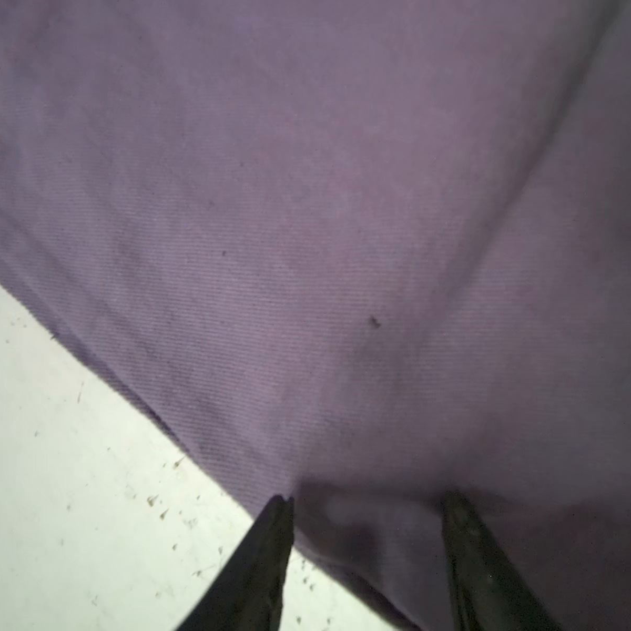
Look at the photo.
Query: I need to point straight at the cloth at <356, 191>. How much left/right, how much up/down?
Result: 0.004 m to the left, then 0.070 m up.
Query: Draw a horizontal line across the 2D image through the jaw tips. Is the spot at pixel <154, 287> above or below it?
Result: Above.
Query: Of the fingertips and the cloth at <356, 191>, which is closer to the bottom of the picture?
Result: The fingertips.
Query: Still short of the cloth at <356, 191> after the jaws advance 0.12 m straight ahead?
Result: No.
